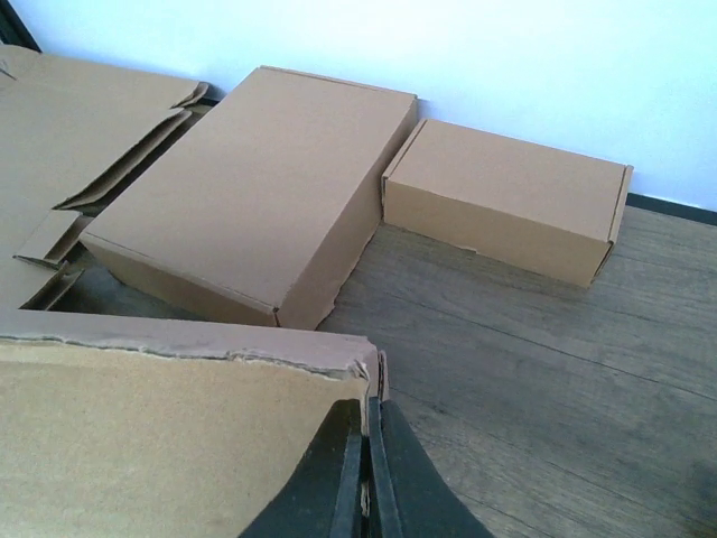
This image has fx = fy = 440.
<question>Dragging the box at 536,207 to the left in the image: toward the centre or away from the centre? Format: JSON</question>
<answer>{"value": "toward the centre"}</answer>
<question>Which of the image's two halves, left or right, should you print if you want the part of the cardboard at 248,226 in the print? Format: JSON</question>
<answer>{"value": "left"}</answer>
